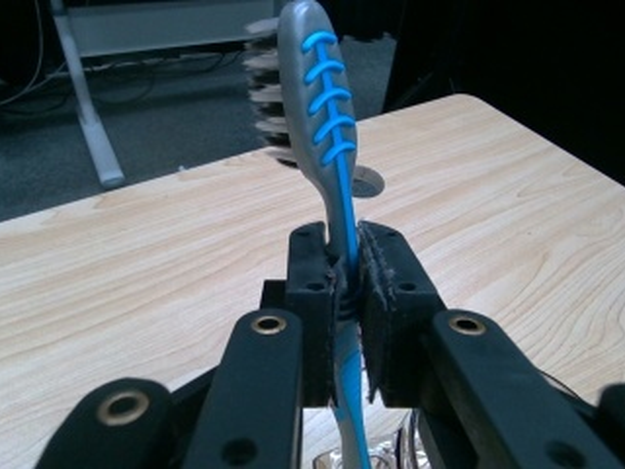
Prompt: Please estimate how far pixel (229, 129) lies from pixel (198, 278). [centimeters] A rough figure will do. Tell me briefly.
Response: Roughly 138 cm.

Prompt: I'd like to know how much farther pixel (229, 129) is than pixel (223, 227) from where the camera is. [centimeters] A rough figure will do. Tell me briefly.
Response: Around 125 cm deeper.

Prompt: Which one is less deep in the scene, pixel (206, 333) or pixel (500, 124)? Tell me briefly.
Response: Pixel (206, 333) sits closer.

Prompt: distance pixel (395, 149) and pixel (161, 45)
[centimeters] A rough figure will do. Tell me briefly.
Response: approx 131 cm

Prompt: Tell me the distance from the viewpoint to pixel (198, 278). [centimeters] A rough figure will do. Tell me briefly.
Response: About 31 cm from the camera.

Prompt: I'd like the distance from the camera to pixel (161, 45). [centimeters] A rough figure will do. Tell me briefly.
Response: It's about 145 cm away.

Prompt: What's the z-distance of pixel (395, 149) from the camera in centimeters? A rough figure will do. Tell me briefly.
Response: I'd estimate 45 cm.

